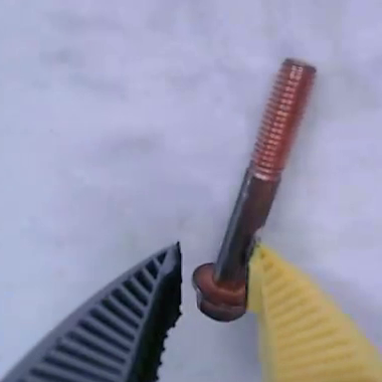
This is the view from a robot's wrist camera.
### Are the camera and the point at (161, 242) separated by more than 0.3 metres? Write 1 for yes and 0 for no.
0

### Guess how far the point at (267, 238) is from the lens.
Its depth is about 0.135 metres.

### Is the camera more than 0.1 metres away from the point at (279, 252)? Write 1 for yes and 0 for no.
1

